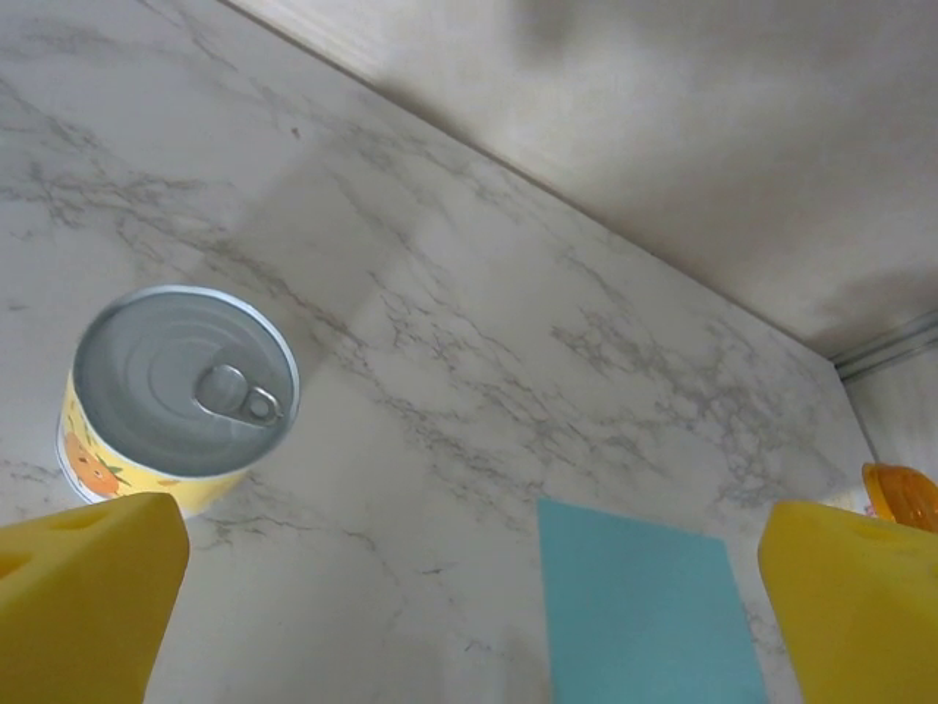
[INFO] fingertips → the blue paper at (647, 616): 32.1 centimeters
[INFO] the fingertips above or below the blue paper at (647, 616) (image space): above
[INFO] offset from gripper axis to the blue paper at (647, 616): right by 11.0 centimeters; down by 25.3 centimeters
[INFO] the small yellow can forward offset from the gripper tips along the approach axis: 9.7 centimeters
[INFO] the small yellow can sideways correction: left by 10.1 centimeters
